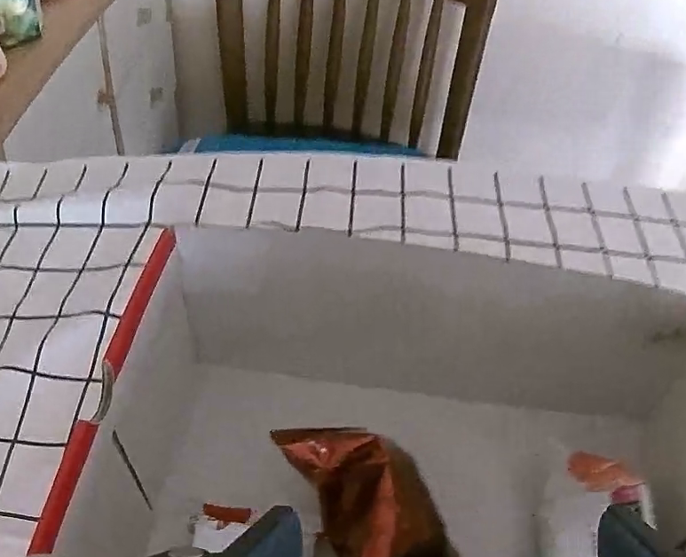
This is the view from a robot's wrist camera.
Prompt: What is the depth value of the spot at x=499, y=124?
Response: 118.0 centimeters

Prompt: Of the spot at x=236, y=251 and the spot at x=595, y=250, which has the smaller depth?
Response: The spot at x=236, y=251

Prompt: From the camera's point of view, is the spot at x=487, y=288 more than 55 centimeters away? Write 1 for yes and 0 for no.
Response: 0

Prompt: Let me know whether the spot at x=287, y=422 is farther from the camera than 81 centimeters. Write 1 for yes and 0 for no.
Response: 0

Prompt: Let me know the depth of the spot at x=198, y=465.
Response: 33.4 centimeters

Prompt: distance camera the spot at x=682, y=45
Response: 102.5 centimeters

